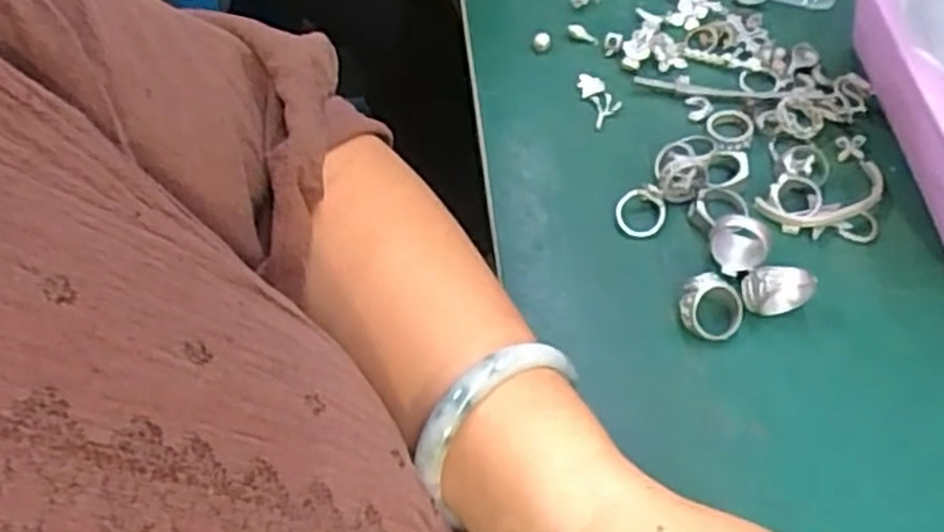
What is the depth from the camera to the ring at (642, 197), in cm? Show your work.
Edge pixels: (640, 187), (640, 238)
Physical size across the view ≈ 2.4 cm
Size in the image = 238 - 187 = 51 px
Focal length ≈ 800 px
Distance = focal length × physical size / size in the image = 800 × 2.4 / 51 = 37.6 cm
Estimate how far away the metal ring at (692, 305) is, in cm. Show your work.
Edge pixels: (710, 272), (710, 341)
Physical size across the view ≈ 3.0 cm
Size in the image = 341 - 272 = 69 px
Distance = focal length × physical size / size in the image = 800 × 3.0 / 69 = 34.8 cm
